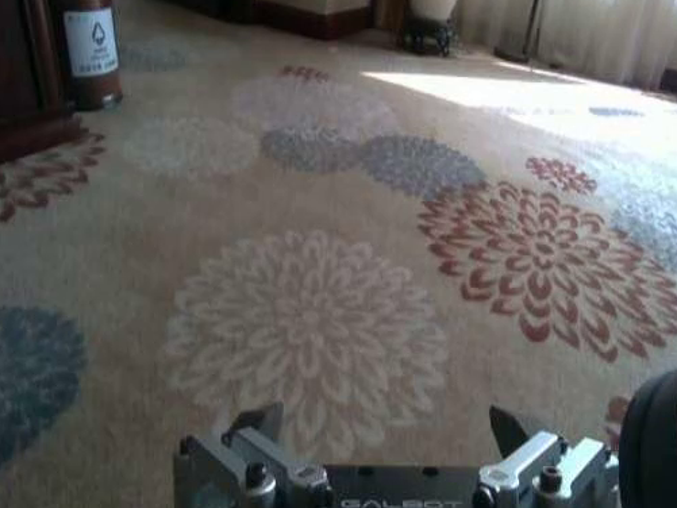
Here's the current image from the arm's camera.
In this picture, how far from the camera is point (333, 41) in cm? 233.6 centimeters
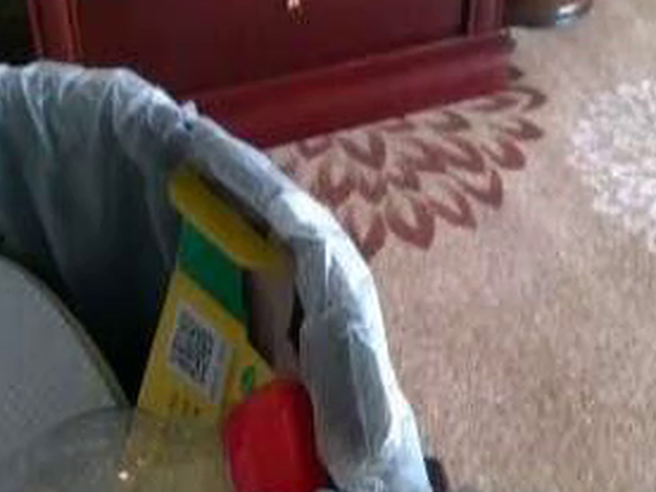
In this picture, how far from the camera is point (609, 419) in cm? 68.3 centimeters
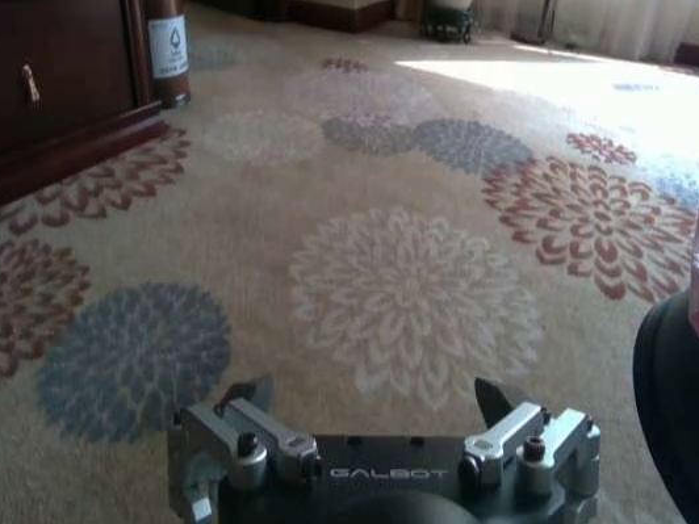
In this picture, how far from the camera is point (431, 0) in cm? 241.4 centimeters
